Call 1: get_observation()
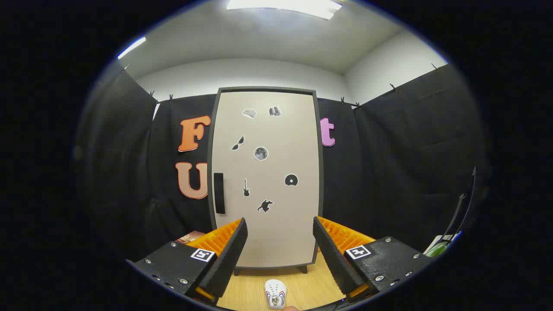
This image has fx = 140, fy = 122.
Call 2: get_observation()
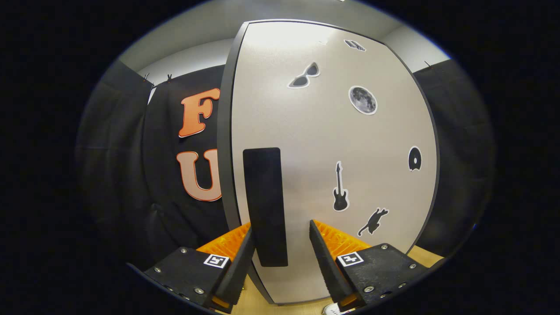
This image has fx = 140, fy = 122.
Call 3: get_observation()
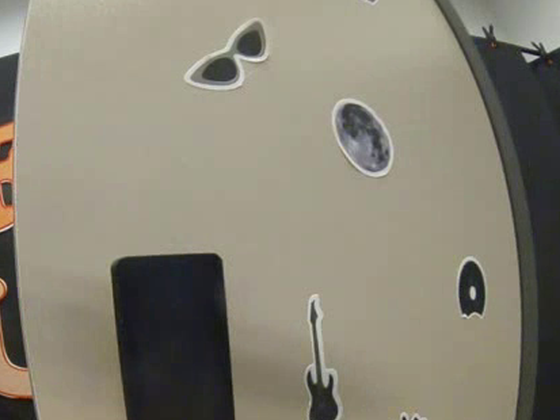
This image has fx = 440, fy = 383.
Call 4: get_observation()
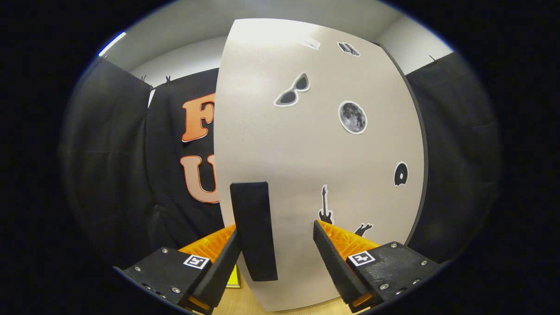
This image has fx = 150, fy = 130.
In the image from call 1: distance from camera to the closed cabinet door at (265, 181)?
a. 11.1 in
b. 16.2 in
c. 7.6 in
b
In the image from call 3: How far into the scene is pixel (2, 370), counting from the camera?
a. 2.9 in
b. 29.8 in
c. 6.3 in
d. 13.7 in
b
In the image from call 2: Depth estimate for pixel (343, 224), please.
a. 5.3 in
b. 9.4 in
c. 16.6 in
a
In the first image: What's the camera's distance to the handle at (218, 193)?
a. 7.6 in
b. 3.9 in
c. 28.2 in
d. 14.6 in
d
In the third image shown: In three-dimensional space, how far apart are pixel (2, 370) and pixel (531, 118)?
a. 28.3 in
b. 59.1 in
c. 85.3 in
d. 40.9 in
b
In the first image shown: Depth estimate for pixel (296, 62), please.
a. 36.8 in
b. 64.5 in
b
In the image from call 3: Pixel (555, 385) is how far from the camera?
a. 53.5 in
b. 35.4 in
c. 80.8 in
b
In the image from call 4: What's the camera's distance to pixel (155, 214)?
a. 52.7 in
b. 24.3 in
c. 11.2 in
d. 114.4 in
b
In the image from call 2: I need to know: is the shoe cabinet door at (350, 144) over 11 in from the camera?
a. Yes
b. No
b
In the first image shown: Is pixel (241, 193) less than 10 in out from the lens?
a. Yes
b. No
b
